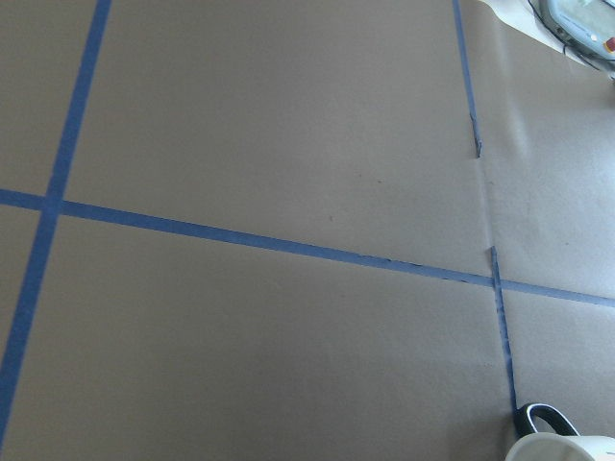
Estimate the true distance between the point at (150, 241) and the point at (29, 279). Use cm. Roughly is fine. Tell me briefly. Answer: Close to 8 centimeters.
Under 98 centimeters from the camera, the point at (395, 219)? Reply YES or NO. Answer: YES
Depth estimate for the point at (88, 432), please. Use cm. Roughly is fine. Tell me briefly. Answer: Roughly 26 centimeters from the viewpoint.
